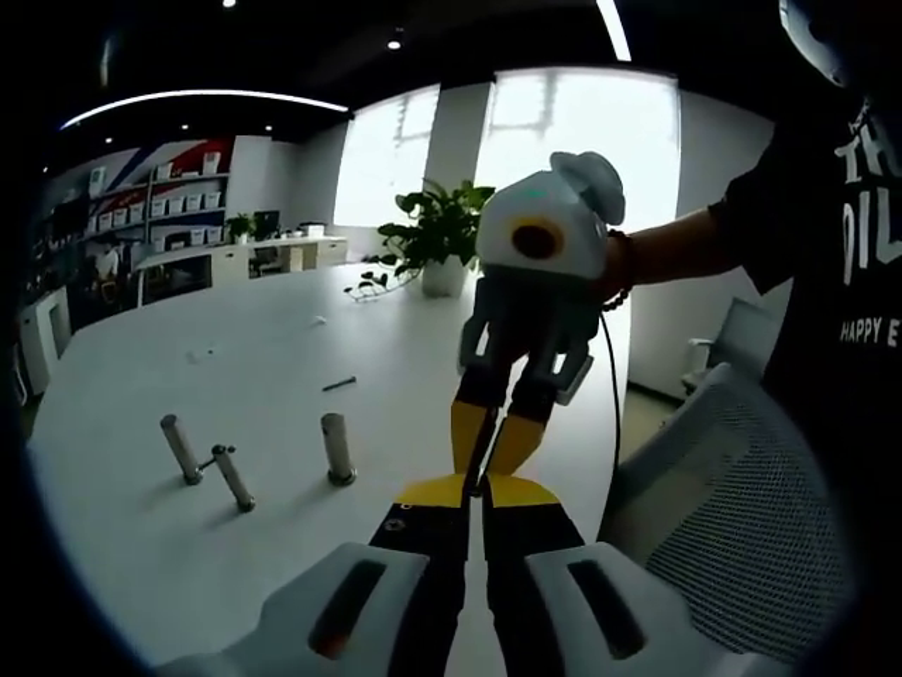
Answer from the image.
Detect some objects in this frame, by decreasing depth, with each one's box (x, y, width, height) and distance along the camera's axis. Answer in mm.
- green potted plant: [226, 213, 31, 31]; 2304 mm
- green potted plant: [345, 179, 150, 119]; 795 mm
- metal cylinder: [321, 413, 36, 74]; 219 mm
- metal cylinder: [213, 444, 42, 68]; 159 mm

